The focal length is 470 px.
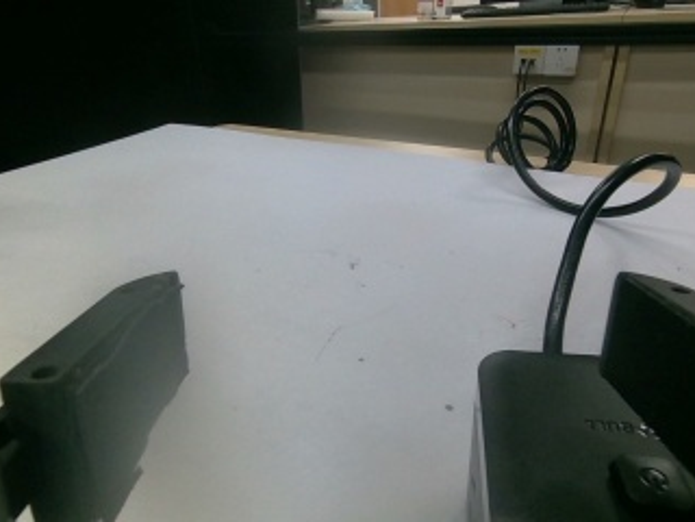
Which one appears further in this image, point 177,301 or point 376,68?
point 376,68

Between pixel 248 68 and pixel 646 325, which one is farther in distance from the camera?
pixel 248 68

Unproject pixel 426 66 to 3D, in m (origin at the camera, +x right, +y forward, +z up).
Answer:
(0.258, 1.535, 0.635)

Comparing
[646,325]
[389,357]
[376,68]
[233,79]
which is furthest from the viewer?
[376,68]

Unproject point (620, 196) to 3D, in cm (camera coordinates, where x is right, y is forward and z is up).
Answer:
(20.2, 34.8, 4.8)

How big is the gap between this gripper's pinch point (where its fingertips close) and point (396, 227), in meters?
0.22

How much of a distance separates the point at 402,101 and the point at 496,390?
1638 millimetres

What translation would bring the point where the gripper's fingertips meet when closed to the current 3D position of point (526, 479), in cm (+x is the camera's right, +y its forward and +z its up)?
(2.6, -2.0, -3.7)

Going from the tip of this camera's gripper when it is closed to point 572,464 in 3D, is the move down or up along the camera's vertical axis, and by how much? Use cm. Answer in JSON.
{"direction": "down", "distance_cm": 3.4}

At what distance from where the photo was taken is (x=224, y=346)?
0.747 feet

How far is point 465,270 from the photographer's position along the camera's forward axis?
0.893 ft

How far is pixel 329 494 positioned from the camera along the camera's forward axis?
15.6cm

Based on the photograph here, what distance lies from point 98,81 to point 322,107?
994 millimetres

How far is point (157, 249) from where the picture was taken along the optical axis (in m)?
0.33

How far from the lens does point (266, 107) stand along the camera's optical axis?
1371 millimetres

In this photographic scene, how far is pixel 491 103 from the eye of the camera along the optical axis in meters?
1.48

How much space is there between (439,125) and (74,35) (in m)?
1.10

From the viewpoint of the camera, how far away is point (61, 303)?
0.892ft

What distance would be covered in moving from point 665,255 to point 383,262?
0.534ft

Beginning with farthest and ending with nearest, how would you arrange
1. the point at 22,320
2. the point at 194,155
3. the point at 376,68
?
1. the point at 376,68
2. the point at 194,155
3. the point at 22,320

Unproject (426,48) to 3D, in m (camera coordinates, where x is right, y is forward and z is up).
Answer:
(0.254, 1.508, 0.680)

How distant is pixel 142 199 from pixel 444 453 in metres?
0.35

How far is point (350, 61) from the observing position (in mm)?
1677

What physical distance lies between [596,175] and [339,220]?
0.807 ft

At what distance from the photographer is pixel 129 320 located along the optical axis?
0.242 feet

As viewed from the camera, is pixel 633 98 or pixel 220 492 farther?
pixel 633 98

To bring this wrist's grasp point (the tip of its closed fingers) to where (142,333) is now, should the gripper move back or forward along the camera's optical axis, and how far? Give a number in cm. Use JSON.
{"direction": "back", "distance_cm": 3.7}
